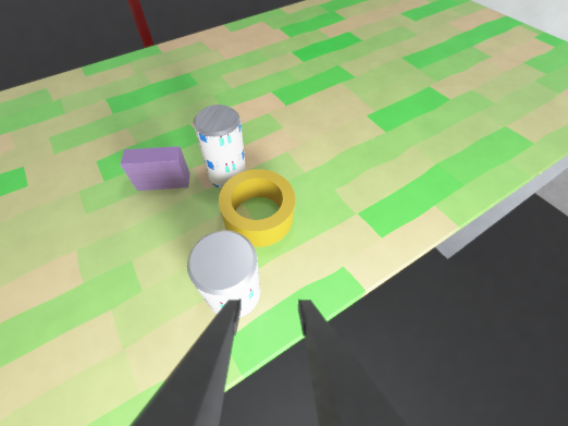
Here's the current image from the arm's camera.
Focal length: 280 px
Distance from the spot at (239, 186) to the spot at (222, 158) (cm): 5
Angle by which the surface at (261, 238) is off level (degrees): 90
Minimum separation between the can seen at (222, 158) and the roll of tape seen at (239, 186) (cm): 1
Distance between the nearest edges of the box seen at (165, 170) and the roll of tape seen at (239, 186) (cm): 8
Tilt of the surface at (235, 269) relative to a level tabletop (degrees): 0
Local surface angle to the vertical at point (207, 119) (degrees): 90
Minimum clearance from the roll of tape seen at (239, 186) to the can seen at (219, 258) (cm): 4
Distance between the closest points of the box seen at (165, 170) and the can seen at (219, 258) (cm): 17
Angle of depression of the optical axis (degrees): 56
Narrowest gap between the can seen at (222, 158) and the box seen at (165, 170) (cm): 3
